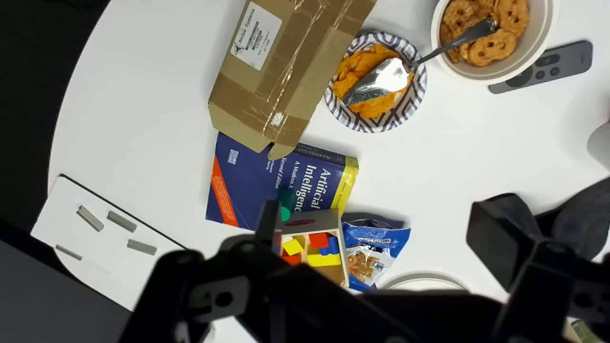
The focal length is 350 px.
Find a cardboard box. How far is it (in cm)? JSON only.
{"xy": [291, 39], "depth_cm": 47.6}
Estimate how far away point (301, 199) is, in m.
0.620
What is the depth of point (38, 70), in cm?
146.3
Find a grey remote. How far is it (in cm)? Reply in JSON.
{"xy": [564, 61], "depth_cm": 50.5}
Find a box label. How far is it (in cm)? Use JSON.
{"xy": [259, 26], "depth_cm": 48.0}
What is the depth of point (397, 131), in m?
0.581
